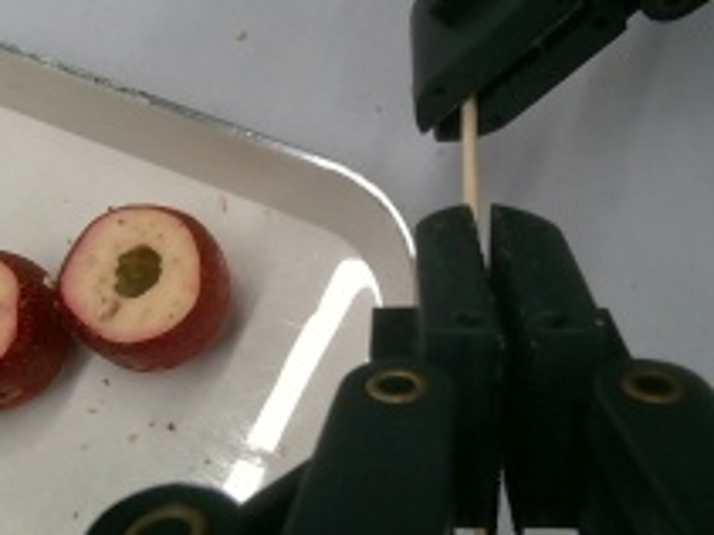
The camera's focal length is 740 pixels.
The distance between the lens and the spot at (428, 408) is 7 cm.
The spot at (59, 150) lies at roughly 17 cm from the camera.
The distance between the lens and the spot at (583, 306) is 8 cm.
In camera coordinates, the spot at (617, 49) has a depth of 17 cm.
The distance from the camera to the spot at (478, 523) is 8 cm.
A string stretched from the spot at (59, 150) to the spot at (617, 49) would measure 13 cm.
Of the spot at (526, 1) and the spot at (617, 475), the more distant from the viewpoint is the spot at (526, 1).
